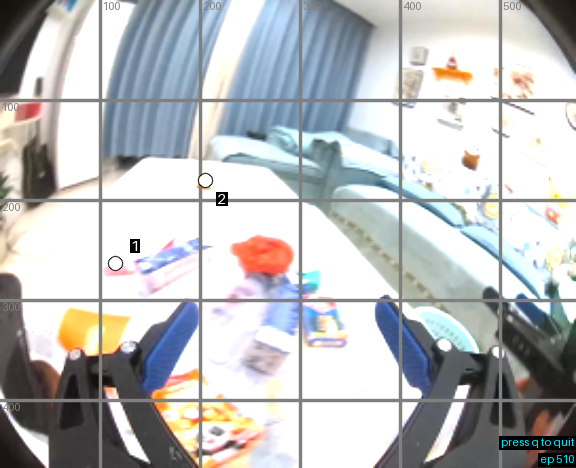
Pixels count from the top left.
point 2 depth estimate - 67.2 centimetres
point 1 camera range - 26.2 centimetres
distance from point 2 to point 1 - 46.9 centimetres
